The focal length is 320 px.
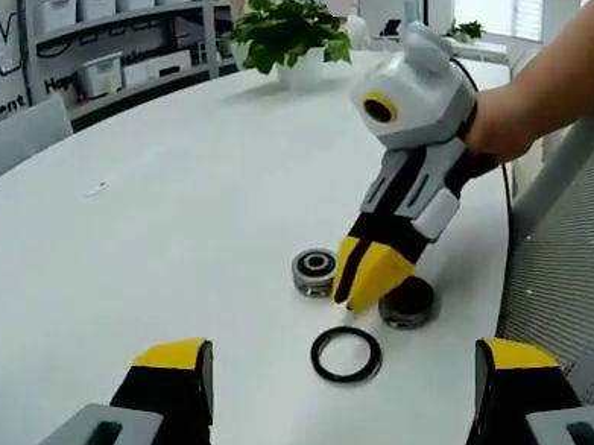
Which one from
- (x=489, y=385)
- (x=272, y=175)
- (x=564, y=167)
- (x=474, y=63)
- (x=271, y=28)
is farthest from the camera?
(x=474, y=63)

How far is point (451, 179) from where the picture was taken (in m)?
0.190

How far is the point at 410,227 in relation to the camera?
0.193 metres

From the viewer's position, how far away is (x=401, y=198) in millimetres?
232

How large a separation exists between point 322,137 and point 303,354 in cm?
41.0

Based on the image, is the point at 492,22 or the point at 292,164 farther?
the point at 492,22

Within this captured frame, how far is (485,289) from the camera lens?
0.232m

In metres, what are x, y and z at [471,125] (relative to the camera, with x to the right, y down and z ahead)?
(0.125, -0.070, 0.201)

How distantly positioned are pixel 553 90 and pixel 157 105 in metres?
1.110

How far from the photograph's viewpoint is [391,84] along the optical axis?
0.188 meters

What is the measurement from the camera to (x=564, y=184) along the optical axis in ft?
0.809

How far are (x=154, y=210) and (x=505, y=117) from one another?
0.409 meters

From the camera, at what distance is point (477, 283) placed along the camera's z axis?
239 mm

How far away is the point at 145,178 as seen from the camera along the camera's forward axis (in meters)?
0.489

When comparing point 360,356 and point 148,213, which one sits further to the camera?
point 148,213

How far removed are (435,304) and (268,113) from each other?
0.607 meters

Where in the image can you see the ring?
(347, 353)

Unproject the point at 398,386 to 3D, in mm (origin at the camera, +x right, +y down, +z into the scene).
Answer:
(60, 108, 181)
